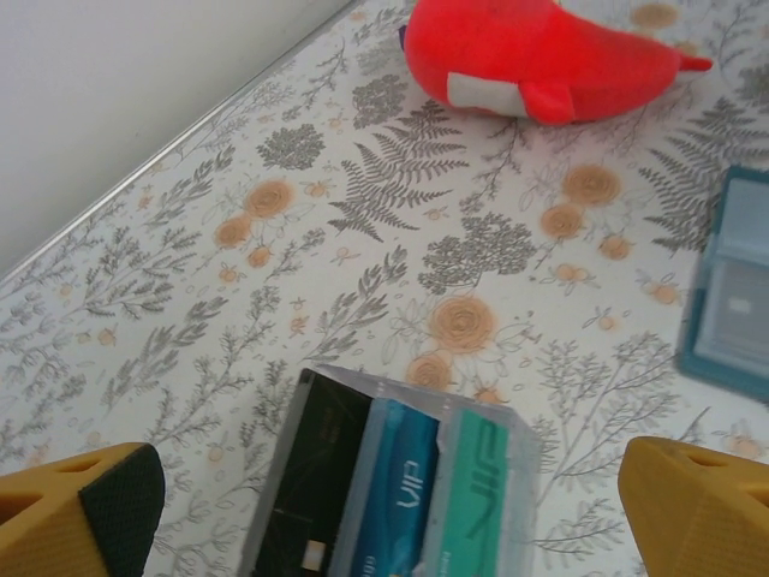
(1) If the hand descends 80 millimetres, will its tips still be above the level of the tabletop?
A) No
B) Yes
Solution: B
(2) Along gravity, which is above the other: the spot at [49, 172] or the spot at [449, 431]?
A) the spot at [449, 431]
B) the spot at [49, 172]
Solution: A
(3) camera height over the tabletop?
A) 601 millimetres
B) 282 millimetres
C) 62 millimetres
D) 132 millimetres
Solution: B
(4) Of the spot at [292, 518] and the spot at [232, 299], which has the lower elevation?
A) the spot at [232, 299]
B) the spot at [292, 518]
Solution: A
